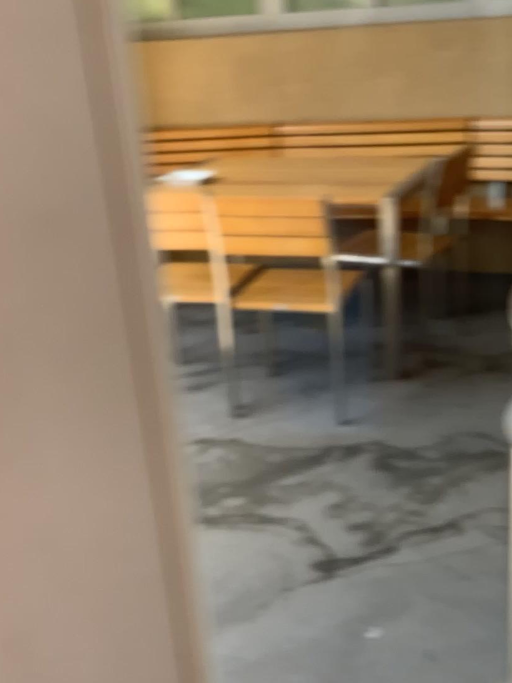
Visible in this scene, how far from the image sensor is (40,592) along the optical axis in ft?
1.96

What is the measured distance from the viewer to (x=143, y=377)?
56cm

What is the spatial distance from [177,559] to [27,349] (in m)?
0.16

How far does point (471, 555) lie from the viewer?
283 centimetres

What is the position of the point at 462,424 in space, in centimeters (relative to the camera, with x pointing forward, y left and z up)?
(367, -76, -30)

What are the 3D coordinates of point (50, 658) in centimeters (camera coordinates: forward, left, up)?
(61, 13, -19)

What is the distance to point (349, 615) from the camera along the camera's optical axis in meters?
2.57

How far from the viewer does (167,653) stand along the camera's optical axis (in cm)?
62

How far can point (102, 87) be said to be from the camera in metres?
0.54

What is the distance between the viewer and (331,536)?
2979 millimetres

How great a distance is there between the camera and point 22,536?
1.91 feet

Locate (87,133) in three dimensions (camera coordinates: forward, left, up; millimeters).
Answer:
(531, 86, 106)

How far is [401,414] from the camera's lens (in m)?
3.72
